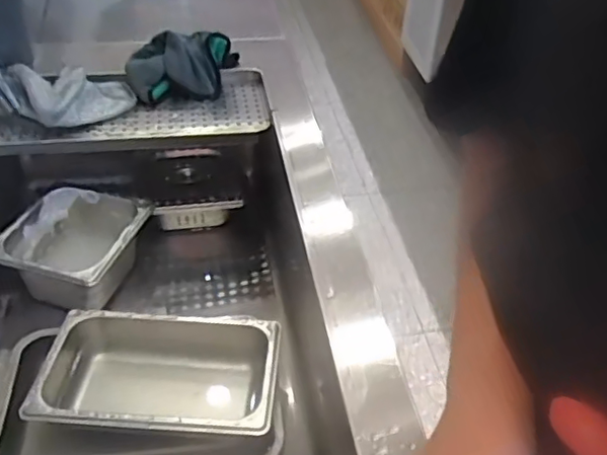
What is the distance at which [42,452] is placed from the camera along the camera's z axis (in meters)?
0.657

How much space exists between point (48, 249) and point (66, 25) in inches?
21.02

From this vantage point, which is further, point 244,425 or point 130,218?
point 130,218

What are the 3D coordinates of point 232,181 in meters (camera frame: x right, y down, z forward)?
(-0.113, -0.073, 1.013)

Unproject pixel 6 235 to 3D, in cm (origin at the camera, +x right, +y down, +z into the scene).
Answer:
(-36.8, 1.0, 79.2)

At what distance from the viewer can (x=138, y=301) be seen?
865mm

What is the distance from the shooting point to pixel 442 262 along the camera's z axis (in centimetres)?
185.1

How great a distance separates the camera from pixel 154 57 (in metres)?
0.931

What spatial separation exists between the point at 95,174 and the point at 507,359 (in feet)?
2.639

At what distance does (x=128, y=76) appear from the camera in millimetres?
920

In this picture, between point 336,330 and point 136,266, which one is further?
point 336,330

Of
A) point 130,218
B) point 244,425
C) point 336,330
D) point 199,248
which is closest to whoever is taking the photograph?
point 244,425

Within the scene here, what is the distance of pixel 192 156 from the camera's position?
3.343 ft

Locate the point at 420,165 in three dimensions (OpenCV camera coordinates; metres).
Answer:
(0.414, -0.220, 2.250)

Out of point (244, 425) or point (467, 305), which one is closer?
point (467, 305)

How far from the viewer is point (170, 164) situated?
3.305 feet

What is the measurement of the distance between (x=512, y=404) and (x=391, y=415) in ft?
0.637

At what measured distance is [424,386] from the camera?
5.077 ft

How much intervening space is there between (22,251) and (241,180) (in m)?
0.349

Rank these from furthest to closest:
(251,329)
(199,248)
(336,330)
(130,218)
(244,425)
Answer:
(336,330), (199,248), (130,218), (251,329), (244,425)

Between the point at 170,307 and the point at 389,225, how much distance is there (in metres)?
1.116

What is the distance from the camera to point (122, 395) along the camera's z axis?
0.733 m

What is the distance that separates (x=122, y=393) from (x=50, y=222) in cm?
26.3
